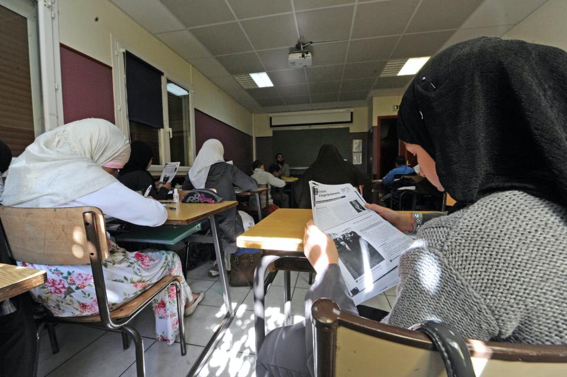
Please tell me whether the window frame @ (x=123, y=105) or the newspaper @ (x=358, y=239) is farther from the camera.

The window frame

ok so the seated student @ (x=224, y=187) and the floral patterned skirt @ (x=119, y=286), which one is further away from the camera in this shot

The seated student

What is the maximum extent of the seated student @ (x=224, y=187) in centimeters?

Approx. 112 cm

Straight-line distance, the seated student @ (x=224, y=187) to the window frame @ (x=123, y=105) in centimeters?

Approx. 114 cm

